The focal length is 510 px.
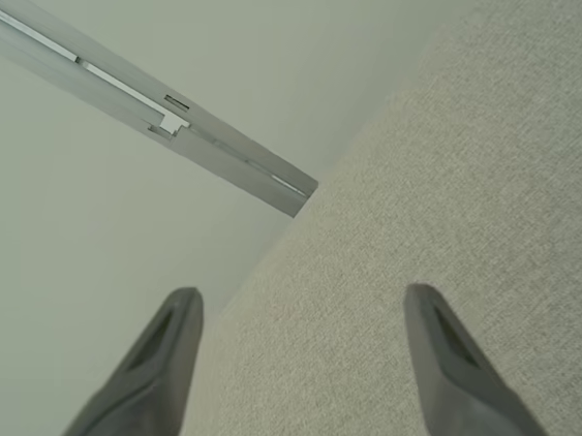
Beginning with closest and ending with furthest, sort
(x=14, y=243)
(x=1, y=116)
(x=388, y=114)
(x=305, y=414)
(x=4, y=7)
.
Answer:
1. (x=305, y=414)
2. (x=388, y=114)
3. (x=4, y=7)
4. (x=1, y=116)
5. (x=14, y=243)

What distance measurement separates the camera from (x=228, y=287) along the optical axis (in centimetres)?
87.7

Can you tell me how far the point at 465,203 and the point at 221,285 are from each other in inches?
25.77

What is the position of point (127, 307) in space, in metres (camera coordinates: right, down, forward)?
(-0.286, 0.157, 0.880)

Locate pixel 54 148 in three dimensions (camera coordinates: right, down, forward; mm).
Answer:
(-341, -100, 739)

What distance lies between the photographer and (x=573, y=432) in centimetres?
16.3

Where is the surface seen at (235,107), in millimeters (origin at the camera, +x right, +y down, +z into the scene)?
(-79, -155, 739)

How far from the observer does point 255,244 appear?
83.9cm

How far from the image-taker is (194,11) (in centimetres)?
67.3

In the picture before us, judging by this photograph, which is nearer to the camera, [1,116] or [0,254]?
[1,116]

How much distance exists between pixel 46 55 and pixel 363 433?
2.130 feet

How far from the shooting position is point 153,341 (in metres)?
0.09

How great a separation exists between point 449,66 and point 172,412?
339 millimetres

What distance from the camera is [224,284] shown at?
0.87 meters

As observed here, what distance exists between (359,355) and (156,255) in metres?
0.62

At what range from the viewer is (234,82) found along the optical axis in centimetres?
72.1

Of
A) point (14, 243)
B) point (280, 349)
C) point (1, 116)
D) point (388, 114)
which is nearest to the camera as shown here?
point (280, 349)

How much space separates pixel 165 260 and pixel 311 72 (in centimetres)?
37.8

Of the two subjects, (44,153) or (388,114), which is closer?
(388,114)

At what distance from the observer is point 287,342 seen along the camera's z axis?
1.134ft

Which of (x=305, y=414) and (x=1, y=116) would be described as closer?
(x=305, y=414)

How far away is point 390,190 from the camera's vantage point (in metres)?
0.34

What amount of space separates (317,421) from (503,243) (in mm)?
136
